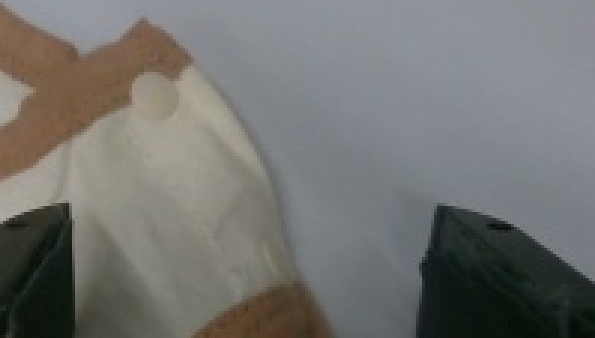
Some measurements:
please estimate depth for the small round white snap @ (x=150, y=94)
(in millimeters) Approx. 117 millimeters.
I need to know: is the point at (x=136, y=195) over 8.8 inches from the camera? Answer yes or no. No.
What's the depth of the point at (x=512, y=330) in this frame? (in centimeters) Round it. Approx. 8 centimeters.
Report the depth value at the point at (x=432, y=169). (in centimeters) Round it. Approx. 12 centimeters.
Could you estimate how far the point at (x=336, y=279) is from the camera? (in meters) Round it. Approx. 0.11 meters.
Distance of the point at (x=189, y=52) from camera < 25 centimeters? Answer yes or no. Yes.
